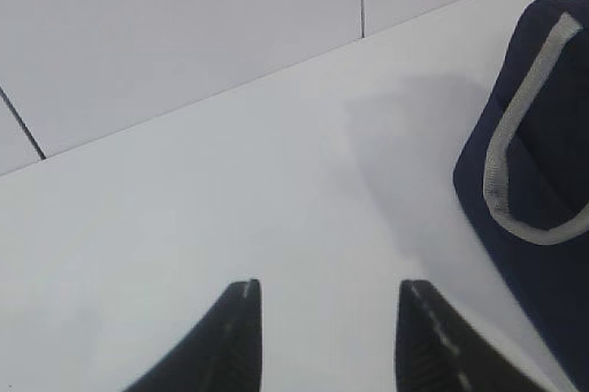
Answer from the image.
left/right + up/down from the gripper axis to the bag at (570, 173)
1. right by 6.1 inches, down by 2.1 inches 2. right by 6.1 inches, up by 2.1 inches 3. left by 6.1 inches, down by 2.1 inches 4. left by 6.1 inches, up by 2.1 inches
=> 1.
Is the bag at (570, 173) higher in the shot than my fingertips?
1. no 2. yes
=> 2.
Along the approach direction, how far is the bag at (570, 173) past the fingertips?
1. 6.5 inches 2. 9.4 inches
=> 2.
